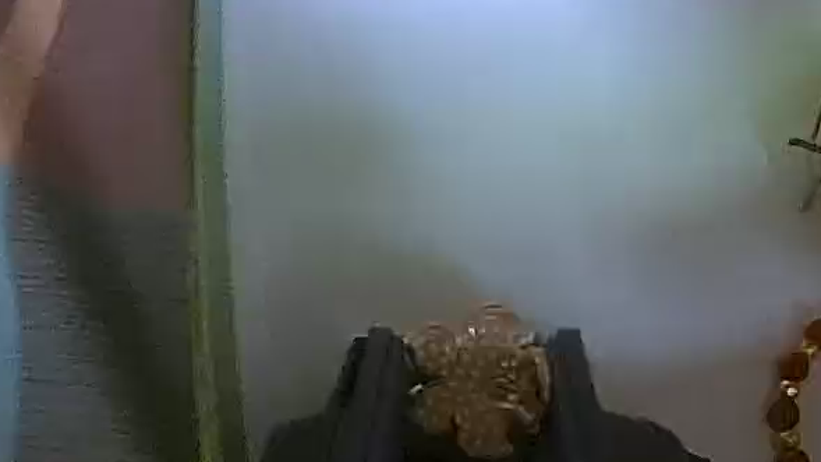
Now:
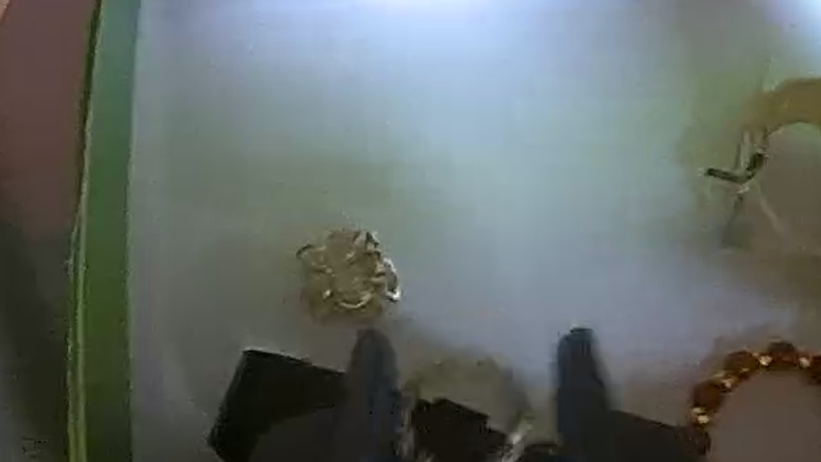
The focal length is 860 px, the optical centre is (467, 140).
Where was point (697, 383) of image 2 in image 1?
[782, 353]
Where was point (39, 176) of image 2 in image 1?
[120, 158]
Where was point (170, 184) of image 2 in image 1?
[257, 163]
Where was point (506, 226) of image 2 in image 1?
[596, 198]
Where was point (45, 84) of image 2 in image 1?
[119, 61]
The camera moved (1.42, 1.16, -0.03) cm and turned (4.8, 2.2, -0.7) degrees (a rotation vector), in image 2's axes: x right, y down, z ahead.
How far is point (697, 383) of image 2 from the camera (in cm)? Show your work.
Same point in image 1: (782, 353)
Lens distortion: too large to triangulate
Estimated depth ≈ 19.9 cm
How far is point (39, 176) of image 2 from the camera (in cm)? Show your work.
Same point in image 1: (120, 158)
Lens distortion: too large to triangulate
Estimated depth ≈ 20.7 cm
